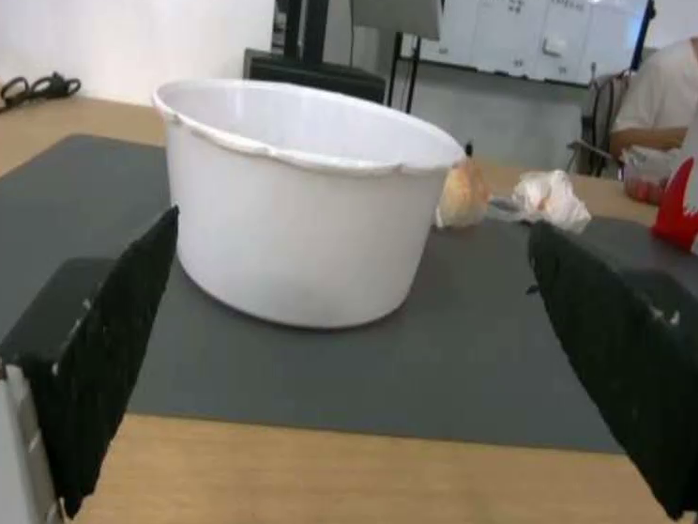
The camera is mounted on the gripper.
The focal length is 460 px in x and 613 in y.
Q: Need the camera-distance difference: the spot at pixel column 599, row 221 minus the white bowl near column 299, row 197. (in centimetres) Return JSON.
A: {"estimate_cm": 40.2}
Q: Please tell me the depth of the spot at pixel column 188, row 178 as seen from the camera. (in centimetres) Return JSON.
A: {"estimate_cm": 26.6}
Q: Can you tell how far the spot at pixel column 550, row 158 is from the camera? (in centimetres) Return JSON.
A: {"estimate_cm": 339.2}
Q: How far away does the spot at pixel column 295, row 232 sit from the point where this was shot? (in centimetres) Return JSON.
A: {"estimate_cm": 25.4}
Q: Need the farther of the spot at pixel column 355, row 142 and the spot at pixel column 220, row 393 from the camera. Return JSON.
A: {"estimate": "spot at pixel column 355, row 142"}
Q: Depth of the spot at pixel column 484, row 47 from the viewer? (in centimetres) Return JSON.
A: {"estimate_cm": 288.5}
